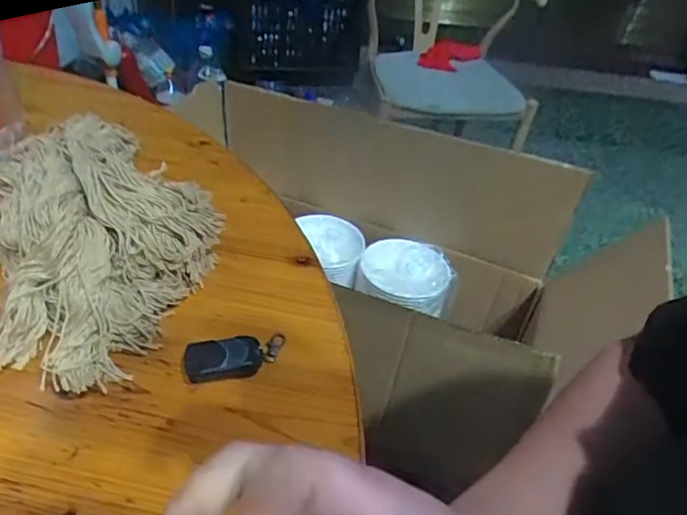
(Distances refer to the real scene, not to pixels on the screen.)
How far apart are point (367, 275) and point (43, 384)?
0.679 meters

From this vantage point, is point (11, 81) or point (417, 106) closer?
point (11, 81)

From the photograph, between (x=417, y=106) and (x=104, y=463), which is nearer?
(x=104, y=463)

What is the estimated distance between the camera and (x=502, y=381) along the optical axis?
0.655 meters

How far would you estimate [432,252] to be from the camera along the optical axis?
1091mm

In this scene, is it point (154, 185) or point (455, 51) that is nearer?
point (154, 185)

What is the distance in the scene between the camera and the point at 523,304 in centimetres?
108.1

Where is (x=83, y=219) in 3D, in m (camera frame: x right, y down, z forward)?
(-0.223, -0.033, 0.470)

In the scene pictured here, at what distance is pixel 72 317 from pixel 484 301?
0.819m

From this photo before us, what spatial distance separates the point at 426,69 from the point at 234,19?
2.640 feet

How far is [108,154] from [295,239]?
0.669 feet

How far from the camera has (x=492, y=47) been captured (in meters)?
1.691

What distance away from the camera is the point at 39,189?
0.482m

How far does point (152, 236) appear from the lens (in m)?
0.491

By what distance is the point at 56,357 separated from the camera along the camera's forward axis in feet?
1.405

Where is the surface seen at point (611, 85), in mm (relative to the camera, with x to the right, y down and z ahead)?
(1086, -697, 2401)

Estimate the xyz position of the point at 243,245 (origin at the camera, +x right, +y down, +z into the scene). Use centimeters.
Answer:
(-10.4, -1.2, 58.1)

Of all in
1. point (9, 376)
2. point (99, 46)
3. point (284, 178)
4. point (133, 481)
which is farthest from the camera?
point (99, 46)

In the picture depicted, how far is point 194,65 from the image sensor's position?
206.6 centimetres

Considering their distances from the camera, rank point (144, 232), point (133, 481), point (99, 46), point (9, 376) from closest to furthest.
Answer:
1. point (133, 481)
2. point (9, 376)
3. point (144, 232)
4. point (99, 46)

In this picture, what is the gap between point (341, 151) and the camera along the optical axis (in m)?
0.939

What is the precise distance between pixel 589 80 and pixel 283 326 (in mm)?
2248

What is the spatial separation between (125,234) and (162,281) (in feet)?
0.174
